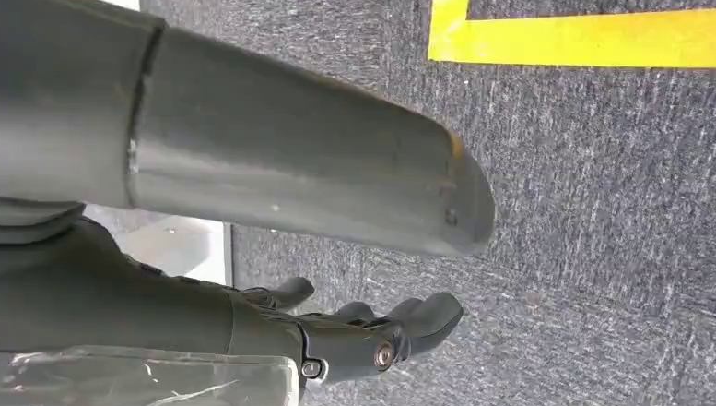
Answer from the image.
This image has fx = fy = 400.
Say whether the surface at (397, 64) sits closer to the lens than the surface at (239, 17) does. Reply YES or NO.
YES
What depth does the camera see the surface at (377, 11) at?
approx. 71.0 centimeters
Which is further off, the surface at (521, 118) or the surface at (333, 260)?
the surface at (333, 260)
